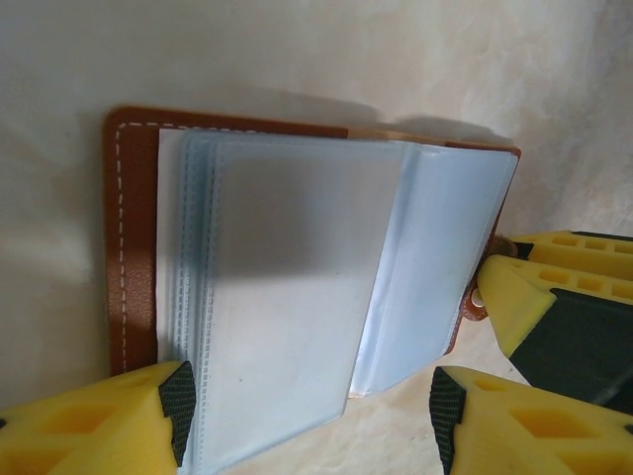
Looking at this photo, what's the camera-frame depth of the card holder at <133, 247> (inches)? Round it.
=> 3 inches.
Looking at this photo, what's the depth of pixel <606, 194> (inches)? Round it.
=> 11 inches.
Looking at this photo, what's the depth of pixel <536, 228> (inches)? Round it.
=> 9 inches.
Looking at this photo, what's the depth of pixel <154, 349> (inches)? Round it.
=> 4 inches.
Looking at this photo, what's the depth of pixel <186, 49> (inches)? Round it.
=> 3 inches.
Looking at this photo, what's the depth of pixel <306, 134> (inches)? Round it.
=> 4 inches.
